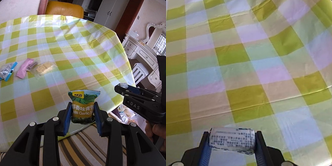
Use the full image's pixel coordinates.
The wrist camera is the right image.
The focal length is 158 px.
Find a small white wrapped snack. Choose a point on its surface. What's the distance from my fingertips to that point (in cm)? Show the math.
Where the fingertips would meet: pixel (234, 141), depth ≈ 12.9 cm
Small white wrapped snack: pixel (232, 140), depth ≈ 10.6 cm
Forward = object depth − fingertip depth = 10.6 − 12.9 = -2.3 cm
Right of the fingertips ≈ -0.2 cm
Down from the fingertips ≈ -0.8 cm
Straight-line distance = √(forward² + right² + down²) = √((-2.3)² + (-0.2)² + (-0.8)²) = 2.4 cm
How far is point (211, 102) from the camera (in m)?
0.223
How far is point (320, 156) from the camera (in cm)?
17.3
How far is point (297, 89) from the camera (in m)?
0.236
